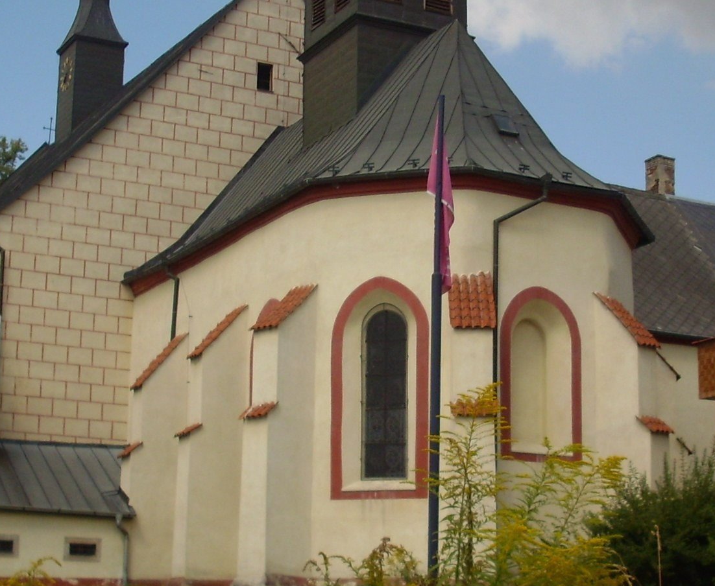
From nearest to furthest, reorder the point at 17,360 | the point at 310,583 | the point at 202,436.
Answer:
the point at 310,583
the point at 202,436
the point at 17,360

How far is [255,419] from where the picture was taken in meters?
21.1

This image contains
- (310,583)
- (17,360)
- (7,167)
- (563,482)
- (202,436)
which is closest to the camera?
(563,482)

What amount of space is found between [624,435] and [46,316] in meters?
12.0

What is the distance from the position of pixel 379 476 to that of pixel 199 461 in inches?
138

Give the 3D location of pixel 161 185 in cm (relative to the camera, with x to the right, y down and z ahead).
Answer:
(-389, -213, 2895)

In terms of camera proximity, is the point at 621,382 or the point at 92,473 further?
the point at 92,473

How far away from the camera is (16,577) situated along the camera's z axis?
674cm

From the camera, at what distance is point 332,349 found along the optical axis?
2136cm

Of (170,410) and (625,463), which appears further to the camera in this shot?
(170,410)

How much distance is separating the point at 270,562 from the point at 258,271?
5016mm

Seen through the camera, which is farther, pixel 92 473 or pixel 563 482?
pixel 92 473

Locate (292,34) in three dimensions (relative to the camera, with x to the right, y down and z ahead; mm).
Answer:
(-1361, -5465, 30840)

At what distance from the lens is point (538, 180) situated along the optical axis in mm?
21339

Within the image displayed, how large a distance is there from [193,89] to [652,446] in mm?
13162

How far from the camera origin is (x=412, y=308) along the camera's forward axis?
21063 mm

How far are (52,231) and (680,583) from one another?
50.4ft

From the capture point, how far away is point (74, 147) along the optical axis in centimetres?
2830

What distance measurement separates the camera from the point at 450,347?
20.4 meters

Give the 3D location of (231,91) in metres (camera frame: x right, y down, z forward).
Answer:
(-2.57, -4.14, 29.92)

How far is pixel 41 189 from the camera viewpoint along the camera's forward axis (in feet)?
92.0

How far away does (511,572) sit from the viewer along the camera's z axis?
768 cm

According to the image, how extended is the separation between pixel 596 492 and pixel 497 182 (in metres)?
12.4
